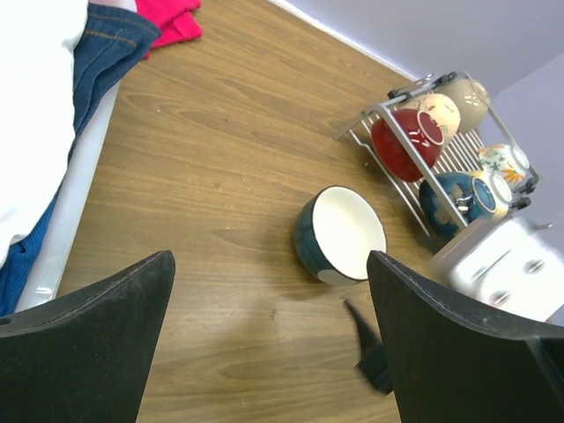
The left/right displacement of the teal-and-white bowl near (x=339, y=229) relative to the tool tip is 8 cm to the right.
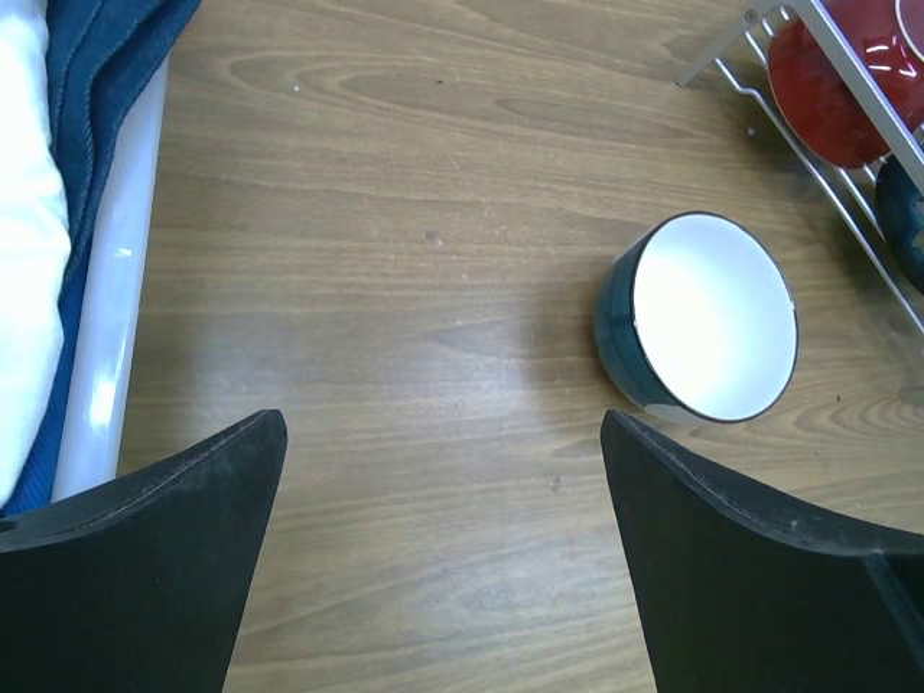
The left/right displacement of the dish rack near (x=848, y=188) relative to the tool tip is 28 cm to the right.
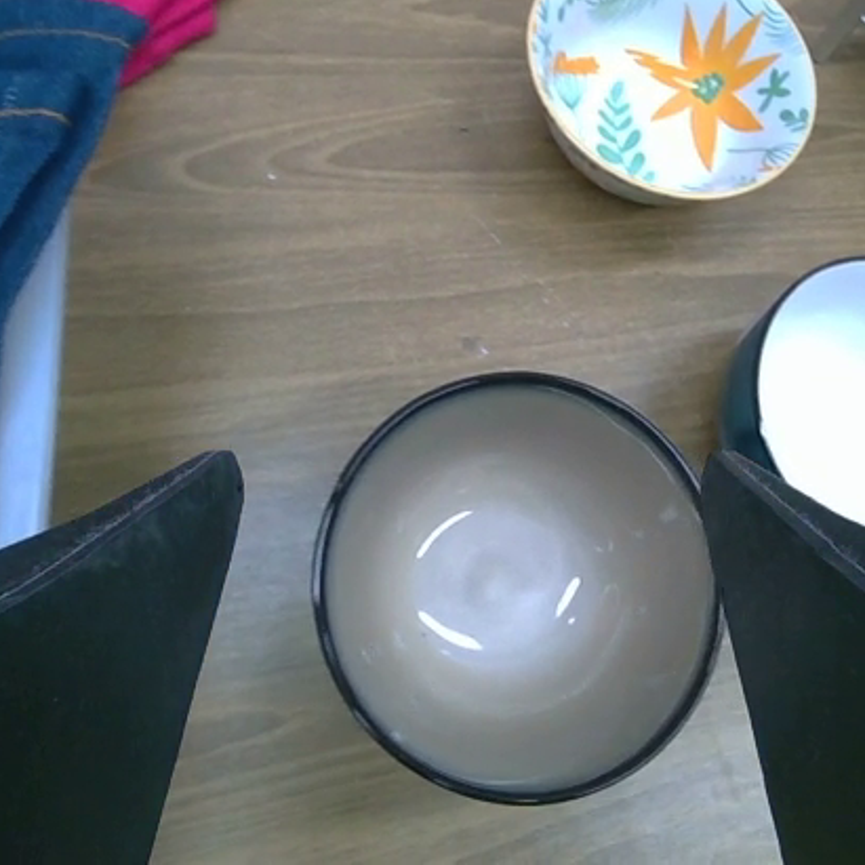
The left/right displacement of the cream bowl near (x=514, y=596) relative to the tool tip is 1 cm to the right.
